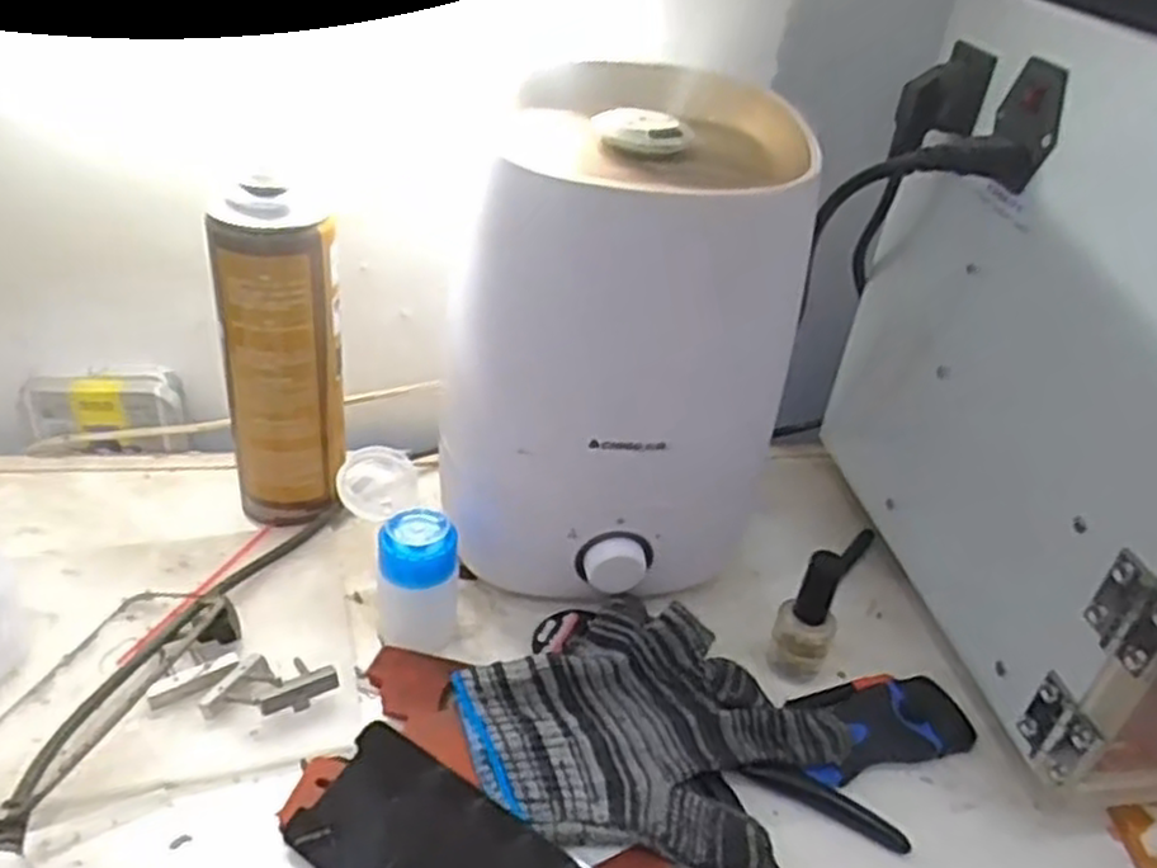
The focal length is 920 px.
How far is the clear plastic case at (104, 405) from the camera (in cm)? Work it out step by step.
Edges: (23, 412), (185, 409)
Real size ≈ 10.6 cm
Size in pixels = √((185 − 23)² + (412 − 409)²) = 162 px
Depth = focal length × real size ÷ size in pixels = 920 × 10.6 ÷ 162 = 60.2 cm
